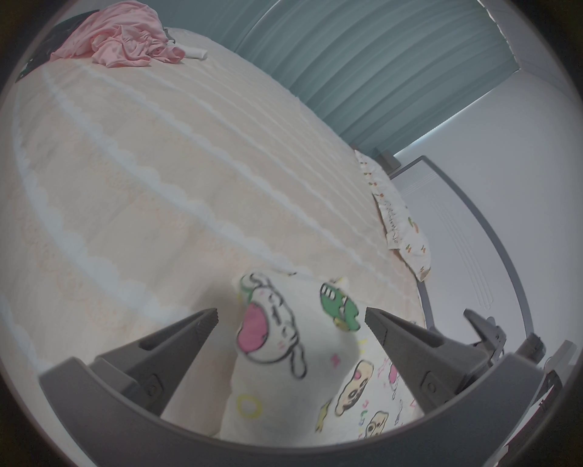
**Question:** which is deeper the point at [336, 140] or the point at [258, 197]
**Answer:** point at [336, 140]

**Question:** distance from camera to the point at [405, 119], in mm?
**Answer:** 1010

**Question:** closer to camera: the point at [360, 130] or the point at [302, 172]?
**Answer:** point at [302, 172]

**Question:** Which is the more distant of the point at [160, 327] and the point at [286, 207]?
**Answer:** point at [286, 207]

